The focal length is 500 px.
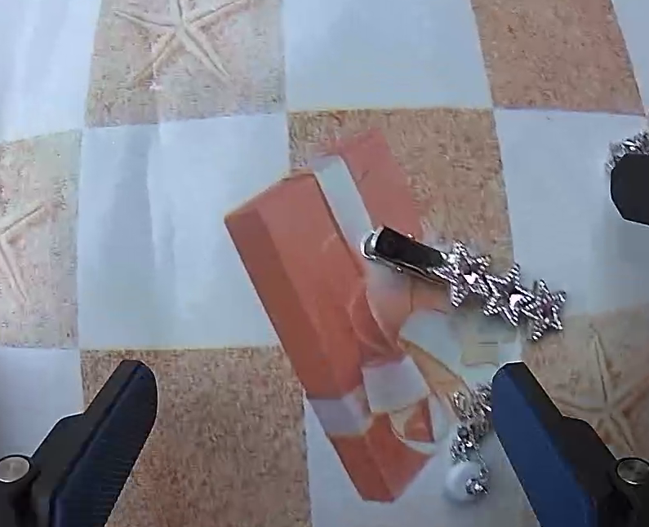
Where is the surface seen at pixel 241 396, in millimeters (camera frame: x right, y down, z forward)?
(-23, 37, 134)

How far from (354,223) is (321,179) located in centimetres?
1.6

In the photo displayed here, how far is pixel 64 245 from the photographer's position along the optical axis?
13.5 centimetres

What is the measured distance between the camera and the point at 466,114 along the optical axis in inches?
5.77

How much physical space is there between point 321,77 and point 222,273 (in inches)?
2.57

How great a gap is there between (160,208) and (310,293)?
0.049 meters

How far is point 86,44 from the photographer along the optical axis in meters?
0.142

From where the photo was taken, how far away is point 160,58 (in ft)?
0.468

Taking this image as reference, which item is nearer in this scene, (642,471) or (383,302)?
(642,471)

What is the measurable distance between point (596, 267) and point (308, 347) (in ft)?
0.306

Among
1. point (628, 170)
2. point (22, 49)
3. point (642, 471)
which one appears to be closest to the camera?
point (642, 471)

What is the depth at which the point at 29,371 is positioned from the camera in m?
0.130

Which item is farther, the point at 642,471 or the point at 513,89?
the point at 513,89

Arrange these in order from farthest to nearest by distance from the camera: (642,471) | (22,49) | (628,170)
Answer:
(22,49)
(628,170)
(642,471)

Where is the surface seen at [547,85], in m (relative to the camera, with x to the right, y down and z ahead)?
(0.075, -0.059, 0.150)

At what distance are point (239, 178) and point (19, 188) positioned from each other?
0.234 ft

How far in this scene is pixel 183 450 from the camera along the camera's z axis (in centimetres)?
13.1

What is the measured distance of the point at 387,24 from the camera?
14.8 centimetres

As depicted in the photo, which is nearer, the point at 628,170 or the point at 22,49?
the point at 628,170

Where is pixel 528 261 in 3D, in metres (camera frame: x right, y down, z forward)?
(0.061, 0.000, 0.143)

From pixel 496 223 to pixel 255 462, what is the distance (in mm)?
98

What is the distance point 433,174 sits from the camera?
14.4 cm

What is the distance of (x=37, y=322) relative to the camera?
131 mm
